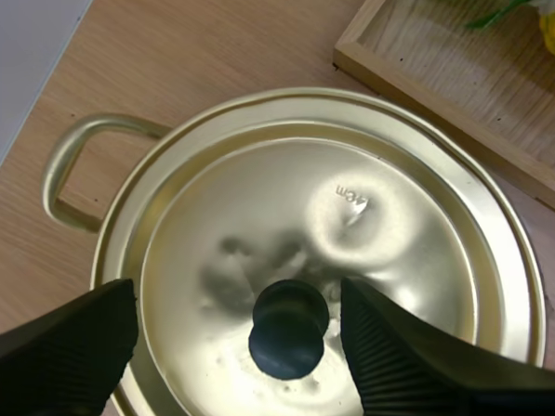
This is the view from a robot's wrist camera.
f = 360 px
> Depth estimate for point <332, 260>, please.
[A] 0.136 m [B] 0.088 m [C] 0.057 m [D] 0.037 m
[A] 0.136 m
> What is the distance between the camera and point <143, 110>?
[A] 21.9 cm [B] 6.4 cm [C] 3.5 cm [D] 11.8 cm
[A] 21.9 cm
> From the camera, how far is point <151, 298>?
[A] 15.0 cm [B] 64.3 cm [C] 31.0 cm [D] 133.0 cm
[A] 15.0 cm
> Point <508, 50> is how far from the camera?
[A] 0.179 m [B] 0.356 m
[A] 0.179 m
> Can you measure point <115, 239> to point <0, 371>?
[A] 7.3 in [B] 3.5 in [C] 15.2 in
[B] 3.5 in
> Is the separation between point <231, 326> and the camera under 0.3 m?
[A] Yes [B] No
[A] Yes
